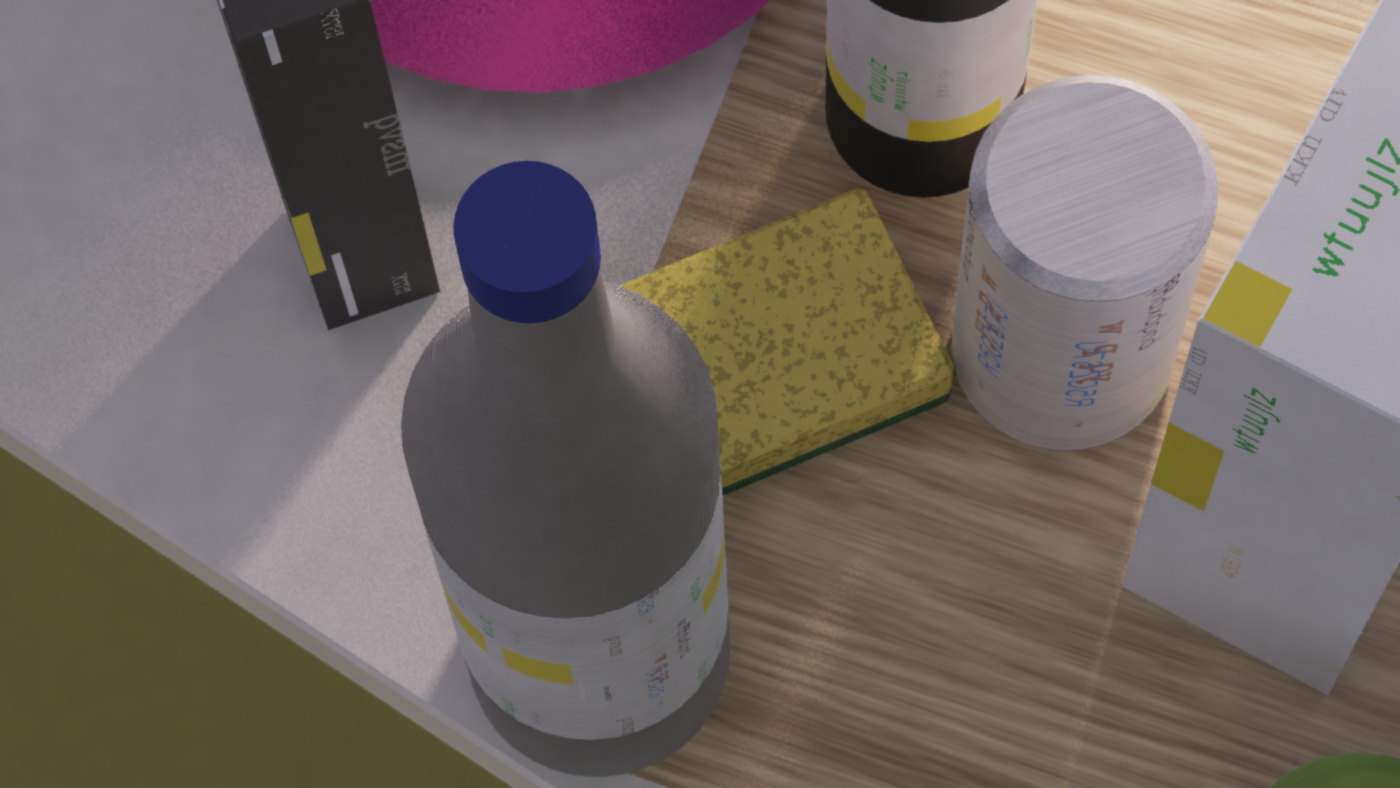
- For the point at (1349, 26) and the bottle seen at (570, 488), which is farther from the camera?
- The point at (1349, 26) is the more distant one.
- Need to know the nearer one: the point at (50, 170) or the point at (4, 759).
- Closer: the point at (50, 170)
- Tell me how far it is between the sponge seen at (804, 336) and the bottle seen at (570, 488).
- Just about 22.7 cm.
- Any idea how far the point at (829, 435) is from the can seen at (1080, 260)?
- roughly 12.6 cm
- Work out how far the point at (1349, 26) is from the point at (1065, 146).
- Somewhere around 18.6 cm.
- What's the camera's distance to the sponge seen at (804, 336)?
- Looks like 100.8 cm.
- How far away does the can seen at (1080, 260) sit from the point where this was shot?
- Around 90.9 cm.
